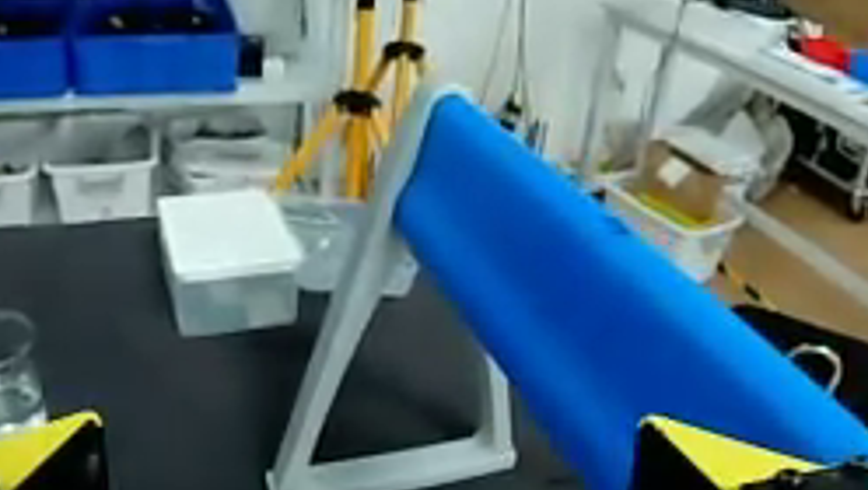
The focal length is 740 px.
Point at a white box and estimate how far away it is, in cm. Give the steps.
Location: (225, 243)
Endpoints: (166, 268), (298, 255)
Size in the image = √((298 − 166)² + (268 − 255)²) = 133 px
Physical size ≈ 10.6 cm
Distance from the camera = focal length × physical size ÷ size in the image = 740 × 10.6 ÷ 133 = 59.0 cm
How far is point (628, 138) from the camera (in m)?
3.004
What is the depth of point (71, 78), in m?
1.727
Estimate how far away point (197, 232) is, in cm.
60.4
